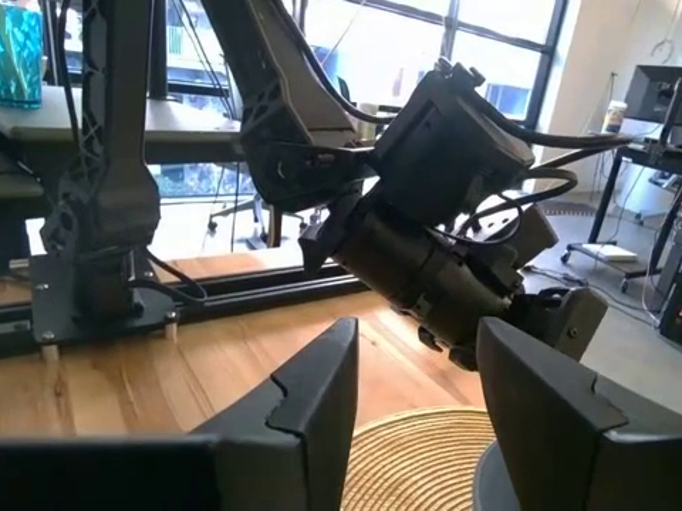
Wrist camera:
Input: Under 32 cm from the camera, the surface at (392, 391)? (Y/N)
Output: N
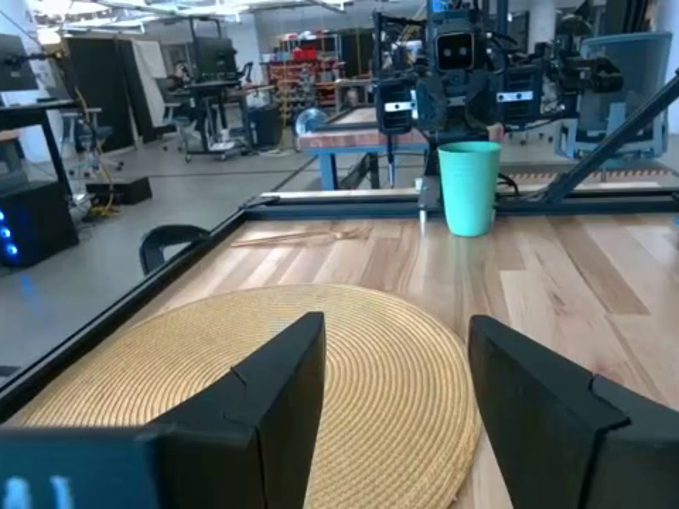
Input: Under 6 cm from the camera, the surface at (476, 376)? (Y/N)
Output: N
